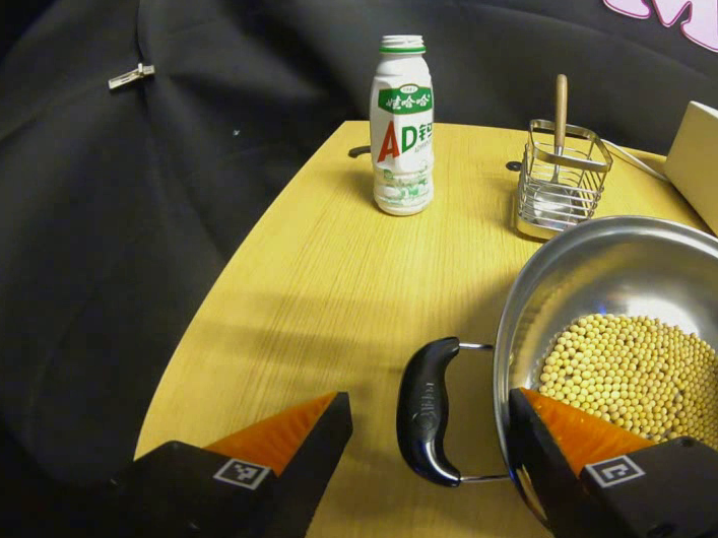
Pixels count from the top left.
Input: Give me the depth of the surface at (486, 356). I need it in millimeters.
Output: about 204 mm
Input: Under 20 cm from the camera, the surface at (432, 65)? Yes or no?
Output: no
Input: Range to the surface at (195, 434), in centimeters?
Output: about 17.4 cm
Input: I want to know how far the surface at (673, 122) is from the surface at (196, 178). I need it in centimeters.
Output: about 106.4 cm
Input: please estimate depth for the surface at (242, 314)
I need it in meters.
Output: about 0.249 m
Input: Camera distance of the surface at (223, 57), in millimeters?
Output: about 459 mm
